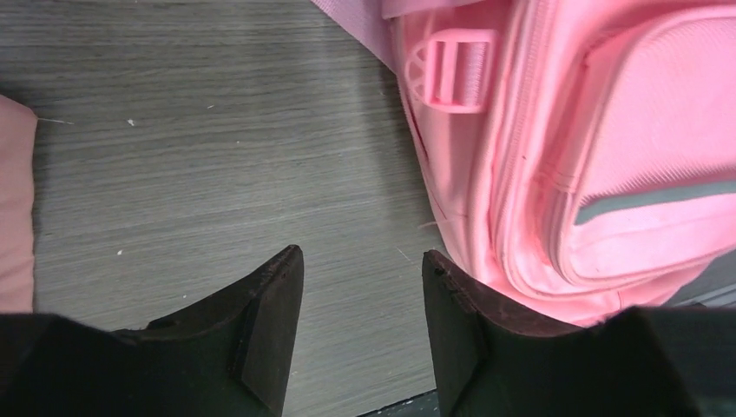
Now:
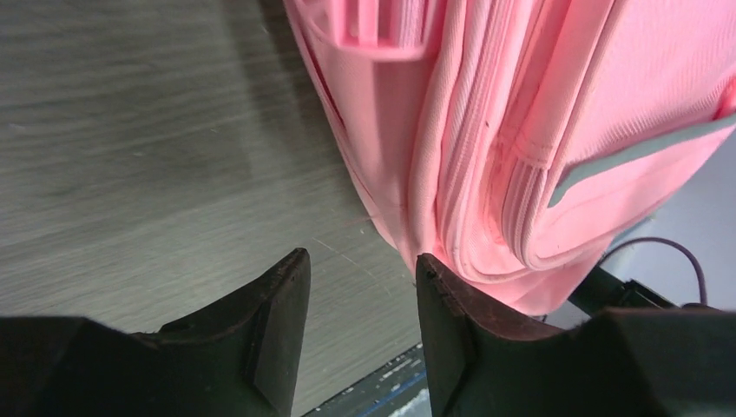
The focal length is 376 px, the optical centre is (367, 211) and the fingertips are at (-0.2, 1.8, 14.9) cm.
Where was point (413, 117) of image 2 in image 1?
[474, 151]
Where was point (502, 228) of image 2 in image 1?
[543, 245]
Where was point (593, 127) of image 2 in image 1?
[617, 168]
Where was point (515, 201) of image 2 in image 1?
[549, 219]
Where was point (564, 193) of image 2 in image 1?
[592, 217]
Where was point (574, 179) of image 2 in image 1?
[602, 208]
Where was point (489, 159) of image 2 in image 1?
[532, 188]
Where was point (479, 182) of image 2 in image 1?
[523, 204]
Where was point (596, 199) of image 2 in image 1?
[636, 233]
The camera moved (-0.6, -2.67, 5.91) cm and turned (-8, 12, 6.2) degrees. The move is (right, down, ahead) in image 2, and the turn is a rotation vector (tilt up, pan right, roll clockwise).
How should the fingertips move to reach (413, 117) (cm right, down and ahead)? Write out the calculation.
In image 1: (474, 151)
Lens distortion: small
Without the rotation = (474, 151) rotated by (8, -12, -6.2) degrees = (385, 92)
Shift in x = 385 - 413 = -28 px
Pixels from centre = 385 - 367 = 18 px
Depth = (focal length × move right - pixels from centre × move ahead) / shift = (376 × (-0.6) - 18 × 5.91) / (-28) = (-225.6 - 106.38) / (-28) = -331.98 / (-28) = 11.9 cm
Right of the camera = (x - centre x) × depth / focal length = (413 - 367) × 11.9 / 376 = 1.5 cm
Down from the camera = (y - centre y) × depth / focal length = (117 - 211) × 11.9 / 376 = -3.0 cm
Offset = (right, down, depth) - fingertips = (1.5, -3.0, 11.9) - (-0.2, 1.8, 14.9) = (1.7, -4.8, -3.0) cm
Is that point where the fingertips would close? no
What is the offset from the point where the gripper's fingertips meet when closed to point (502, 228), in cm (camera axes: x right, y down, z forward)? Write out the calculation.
In image 1: (543, 245)
Lens distortion: small
Without the rotation = (543, 245) rotated by (8, -12, -6.2) degrees = (454, 178)
Shift in y = 178 - 228 = -50 px
Pixels from centre = 178 - 211 = -33 px
Depth = (focal length × move down - pixels from centre × move ahead) / shift = (376 × (-2.67) - (-33) × 5.91) / (-50) = (-1003.92 - (-195.03)) / (-50) = -808.89 / (-50) = 16.2 cm
Right of the camera = (x - centre x) × depth / focal length = (502 - 367) × 16.2 / 376 = 5.8 cm
Down from the camera = (y - centre y) × depth / focal length = (228 - 211) × 16.2 / 376 = 0.7 cm
Offset = (right, down, depth) - fingertips = (5.8, 0.7, 16.2) - (-0.2, 1.8, 14.9) = (6.0, -1.1, 1.3) cm
Is that point where the fingertips would close? no
